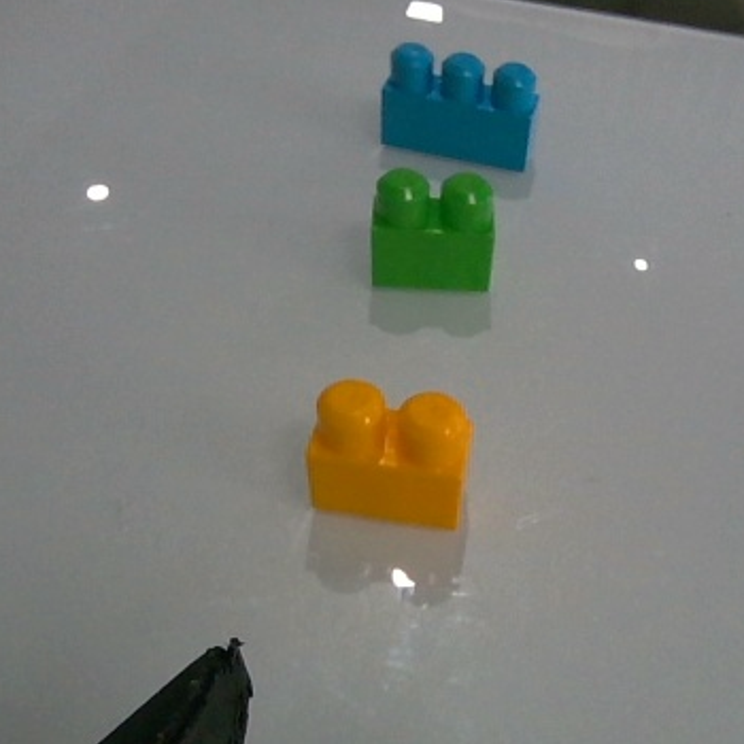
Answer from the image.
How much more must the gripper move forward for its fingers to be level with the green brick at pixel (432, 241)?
Approximately 35.3cm.
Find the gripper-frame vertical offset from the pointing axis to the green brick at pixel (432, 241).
Down 5.4cm.
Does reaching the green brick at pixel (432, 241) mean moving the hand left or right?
Left.
